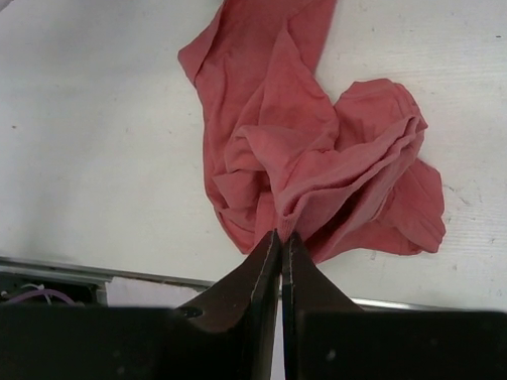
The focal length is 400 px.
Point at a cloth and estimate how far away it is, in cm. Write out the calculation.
Pixel: (262, 109)
Endpoints: (204, 132), (406, 90)
Span in pixels = √((406 - 204)² + (132 - 90)²) = 206 px
Physical span ≈ 23.7 cm
Depth = focal length × physical span / span in pixels = 400 × 23.7 / 206 = 46.0 cm
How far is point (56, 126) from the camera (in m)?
0.56
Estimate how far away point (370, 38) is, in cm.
43.2
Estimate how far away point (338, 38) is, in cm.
44.1
